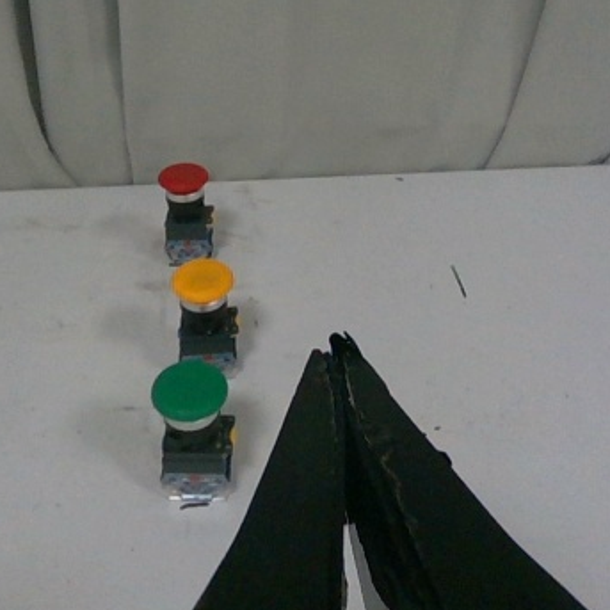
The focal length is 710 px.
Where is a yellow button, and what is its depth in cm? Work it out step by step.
Position in the image: (201, 283)
Opposite edges: (173, 282), (232, 282)
Size in the image = 232 - 173 = 59 px
Actual size ~ 3.5 cm
Distance from the camera = focal length * actual size / size in the image = 710 * 3.5 / 59 = 42.1 cm
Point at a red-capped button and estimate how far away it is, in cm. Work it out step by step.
Position in the image: (182, 178)
Opposite edges: (159, 179), (207, 179)
Size in the image = 207 - 159 = 48 px
Actual size ~ 3.5 cm
Distance from the camera = focal length * actual size / size in the image = 710 * 3.5 / 48 = 51.8 cm
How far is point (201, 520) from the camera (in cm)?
37.1
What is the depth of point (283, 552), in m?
0.06
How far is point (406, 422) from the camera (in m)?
0.08
